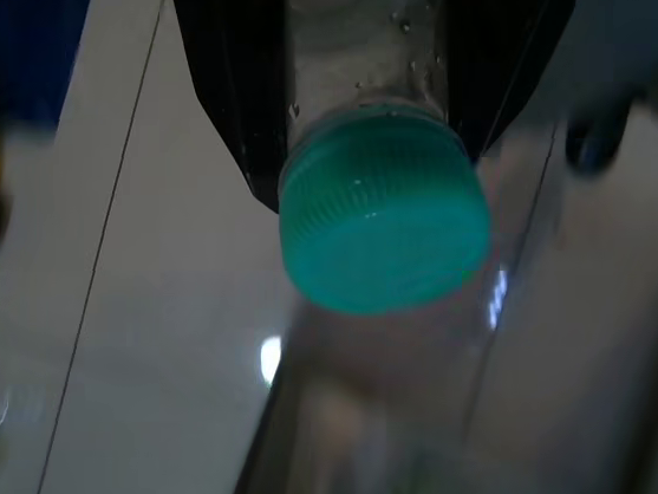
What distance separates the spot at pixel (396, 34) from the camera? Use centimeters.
Roughly 7.3cm.

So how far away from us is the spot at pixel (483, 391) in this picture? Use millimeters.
Maybe 666mm.

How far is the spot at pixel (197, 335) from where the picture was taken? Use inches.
It's roughly 25.1in from the lens.

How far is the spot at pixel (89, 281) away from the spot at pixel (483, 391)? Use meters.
They're about 0.574m apart.

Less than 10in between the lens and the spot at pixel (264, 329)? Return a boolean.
False

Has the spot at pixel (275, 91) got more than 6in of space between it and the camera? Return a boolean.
False

